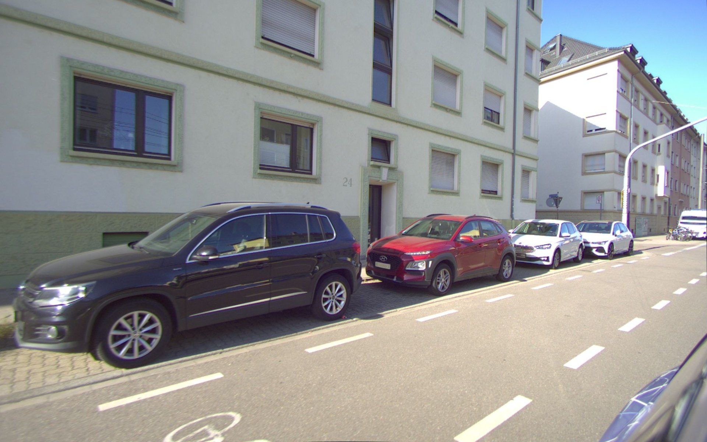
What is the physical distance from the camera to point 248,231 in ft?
17.8

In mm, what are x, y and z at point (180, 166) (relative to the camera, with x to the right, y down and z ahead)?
(-3648, -1051, 7919)

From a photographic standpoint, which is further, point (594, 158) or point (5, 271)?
point (594, 158)

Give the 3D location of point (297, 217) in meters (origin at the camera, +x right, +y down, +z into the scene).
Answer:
(-0.71, 0.00, 5.09)

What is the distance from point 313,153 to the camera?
10.3 metres

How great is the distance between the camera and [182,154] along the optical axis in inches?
314

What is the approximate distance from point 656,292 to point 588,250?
23.5 ft

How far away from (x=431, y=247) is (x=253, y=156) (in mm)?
4819

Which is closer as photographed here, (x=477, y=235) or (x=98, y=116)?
(x=477, y=235)

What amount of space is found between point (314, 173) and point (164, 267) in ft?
21.5

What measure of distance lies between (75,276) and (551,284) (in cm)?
872

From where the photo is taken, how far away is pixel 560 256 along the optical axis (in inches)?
445

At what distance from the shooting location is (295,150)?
994 centimetres

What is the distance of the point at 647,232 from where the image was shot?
33.0m

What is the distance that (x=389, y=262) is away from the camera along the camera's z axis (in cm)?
731

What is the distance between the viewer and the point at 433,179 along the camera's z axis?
14.0m

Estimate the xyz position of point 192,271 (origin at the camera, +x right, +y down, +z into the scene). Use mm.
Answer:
(-1733, 579, 4041)

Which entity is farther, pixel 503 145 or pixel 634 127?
pixel 634 127

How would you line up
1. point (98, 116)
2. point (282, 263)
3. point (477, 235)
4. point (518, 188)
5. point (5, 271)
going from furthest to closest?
point (518, 188)
point (98, 116)
point (477, 235)
point (5, 271)
point (282, 263)

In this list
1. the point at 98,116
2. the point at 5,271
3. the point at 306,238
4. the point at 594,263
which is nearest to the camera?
the point at 306,238

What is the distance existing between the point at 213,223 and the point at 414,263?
415cm

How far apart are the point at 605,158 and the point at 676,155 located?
24944 mm

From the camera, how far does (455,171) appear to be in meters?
14.8
